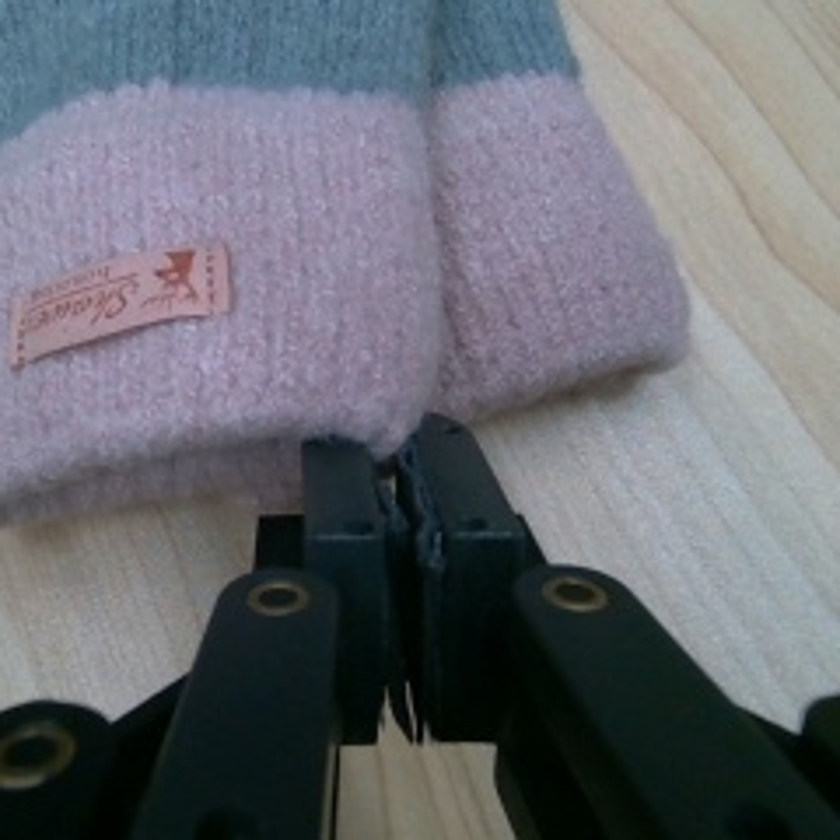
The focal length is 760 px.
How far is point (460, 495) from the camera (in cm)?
8.0
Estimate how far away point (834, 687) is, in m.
0.12
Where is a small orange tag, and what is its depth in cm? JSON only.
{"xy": [152, 288], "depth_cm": 8.8}
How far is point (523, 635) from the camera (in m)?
0.07
